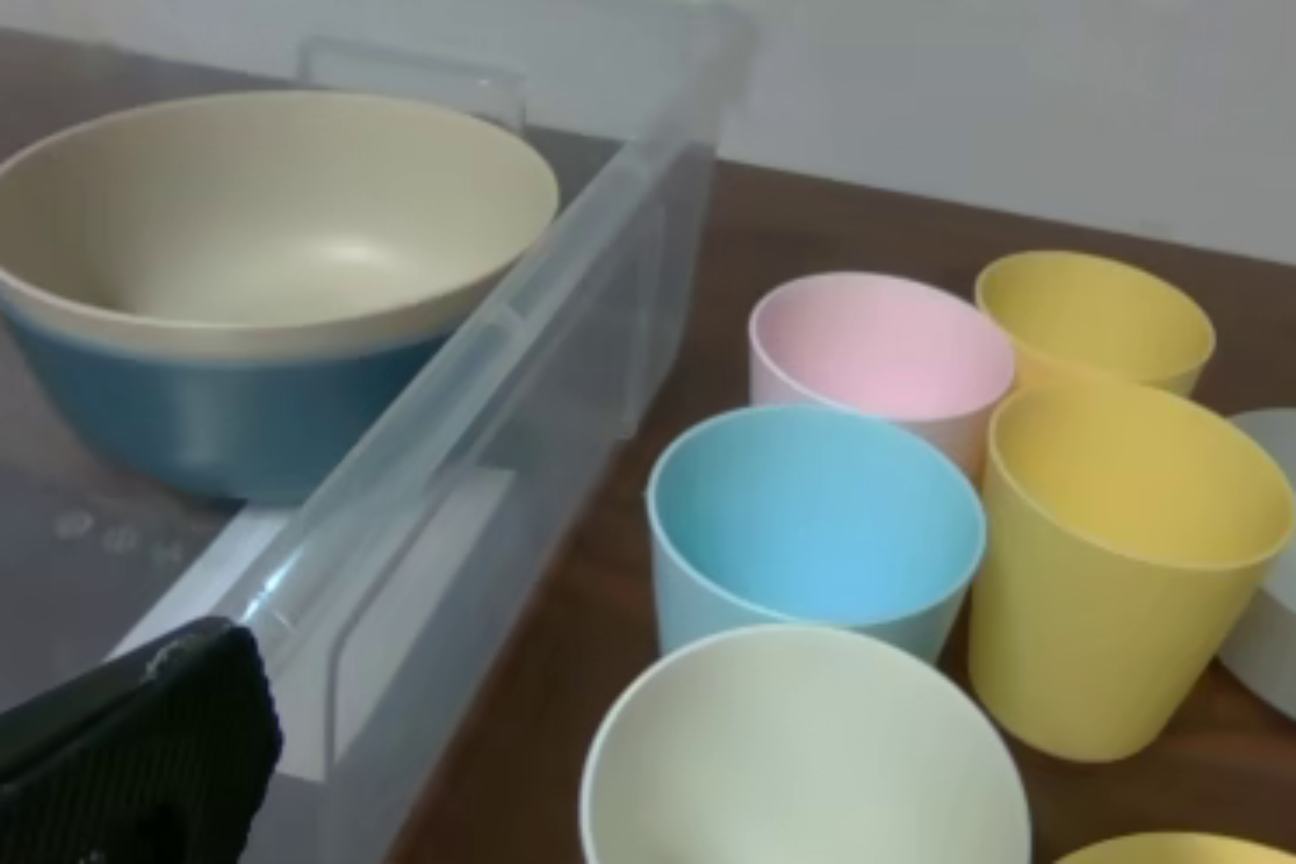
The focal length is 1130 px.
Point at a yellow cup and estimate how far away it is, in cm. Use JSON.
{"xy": [1134, 489], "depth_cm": 32.2}
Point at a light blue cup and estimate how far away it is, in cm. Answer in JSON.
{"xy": [816, 510], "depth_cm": 29.6}
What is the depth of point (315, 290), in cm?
40.9
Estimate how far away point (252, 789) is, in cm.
9.4
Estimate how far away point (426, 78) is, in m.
0.429
